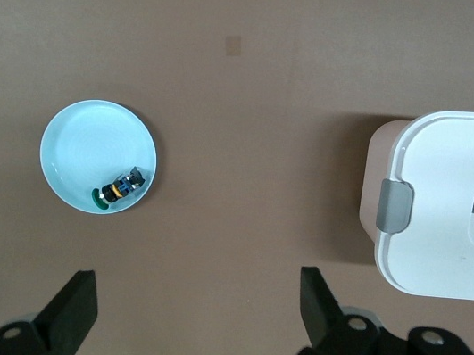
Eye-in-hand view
The side offset from the fingertips to the white box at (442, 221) works out to 279mm right.
The side offset from the fingertips to the light blue plate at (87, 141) works out to 208mm left.
The side offset from the fingertips to the small blue-bodied switch works out to 142mm left.
Projected onto the approach axis, the distance from the fingertips to the white box comes to 252mm.
